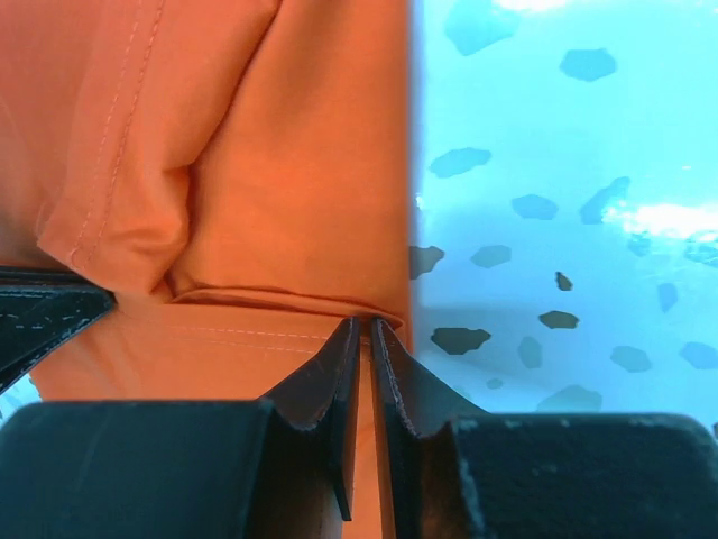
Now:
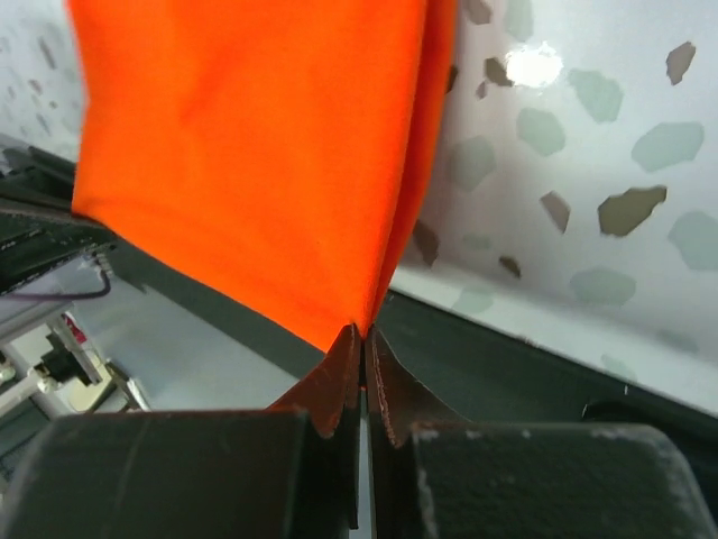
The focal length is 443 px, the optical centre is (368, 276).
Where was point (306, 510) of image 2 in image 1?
on the gripper
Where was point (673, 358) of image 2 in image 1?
out of view
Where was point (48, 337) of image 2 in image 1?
out of view
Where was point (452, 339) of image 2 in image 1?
out of view
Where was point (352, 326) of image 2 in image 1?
on the gripper
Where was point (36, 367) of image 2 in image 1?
out of view
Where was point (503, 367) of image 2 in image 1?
out of view
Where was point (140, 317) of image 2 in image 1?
out of view
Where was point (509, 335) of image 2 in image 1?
out of view
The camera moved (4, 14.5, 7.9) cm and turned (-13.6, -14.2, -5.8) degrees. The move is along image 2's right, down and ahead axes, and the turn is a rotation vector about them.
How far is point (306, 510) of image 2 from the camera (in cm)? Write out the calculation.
Match in image 1: it moves with the camera, so can't triangulate
Depth by eye ≈ 4.0 cm
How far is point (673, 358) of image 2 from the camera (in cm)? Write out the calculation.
Match in image 1: out of view, so can't triangulate
Depth by eye ≈ 13.9 cm
